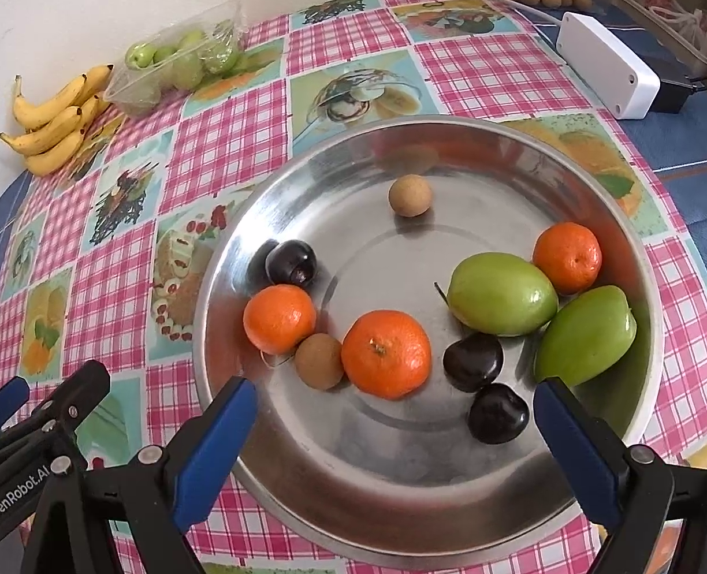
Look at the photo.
Of pixel (478,208) and pixel (604,298), the more distant from the viewpoint is pixel (478,208).
Pixel (180,274) has a depth from the camera of 23 cm.
Pixel (478,208) and pixel (294,168) sit about 11 cm from each other.
In this image, the depth of pixel (669,208) is roughly 16 cm.
